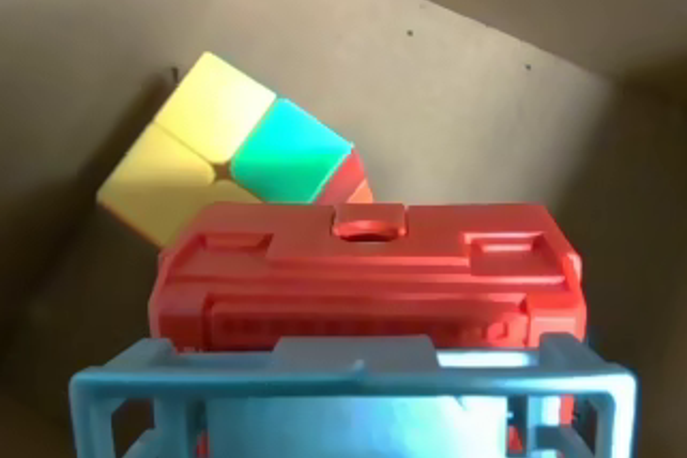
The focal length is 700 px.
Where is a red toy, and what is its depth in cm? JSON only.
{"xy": [369, 277], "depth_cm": 7.9}
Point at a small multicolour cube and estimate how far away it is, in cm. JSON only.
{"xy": [236, 150], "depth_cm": 17.6}
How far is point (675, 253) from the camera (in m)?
0.210
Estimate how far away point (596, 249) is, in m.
0.213
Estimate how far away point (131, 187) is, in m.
0.177
